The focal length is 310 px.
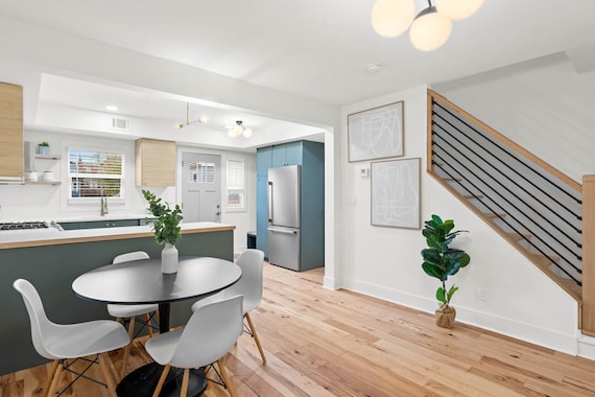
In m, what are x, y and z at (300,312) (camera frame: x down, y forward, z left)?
(1.28, 3.50, -0.02)

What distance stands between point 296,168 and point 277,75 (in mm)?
2236

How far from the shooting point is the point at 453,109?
3342 mm

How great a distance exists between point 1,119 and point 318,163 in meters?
4.21

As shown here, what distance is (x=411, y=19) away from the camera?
156 cm

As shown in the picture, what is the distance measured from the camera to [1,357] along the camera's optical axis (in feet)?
7.12

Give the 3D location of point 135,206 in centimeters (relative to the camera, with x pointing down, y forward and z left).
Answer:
(14, 552, 294)

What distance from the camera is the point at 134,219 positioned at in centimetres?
512

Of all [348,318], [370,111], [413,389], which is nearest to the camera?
[413,389]

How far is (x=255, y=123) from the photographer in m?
5.46

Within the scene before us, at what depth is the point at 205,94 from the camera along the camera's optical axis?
3.06 meters

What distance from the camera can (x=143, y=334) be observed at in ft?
9.35

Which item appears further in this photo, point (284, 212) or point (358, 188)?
point (284, 212)

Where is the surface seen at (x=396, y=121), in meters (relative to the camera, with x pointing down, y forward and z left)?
(-0.93, 3.81, -1.18)

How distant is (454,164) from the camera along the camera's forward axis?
13.5ft

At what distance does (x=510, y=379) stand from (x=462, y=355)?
0.37 meters

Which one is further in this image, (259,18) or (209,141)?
(209,141)

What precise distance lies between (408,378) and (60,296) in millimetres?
2729

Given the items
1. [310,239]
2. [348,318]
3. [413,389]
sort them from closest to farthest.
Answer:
[413,389] → [348,318] → [310,239]

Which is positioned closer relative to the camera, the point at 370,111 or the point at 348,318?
the point at 348,318

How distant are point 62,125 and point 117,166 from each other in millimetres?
1164

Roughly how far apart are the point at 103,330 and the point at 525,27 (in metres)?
3.59

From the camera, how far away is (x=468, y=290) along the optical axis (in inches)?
130
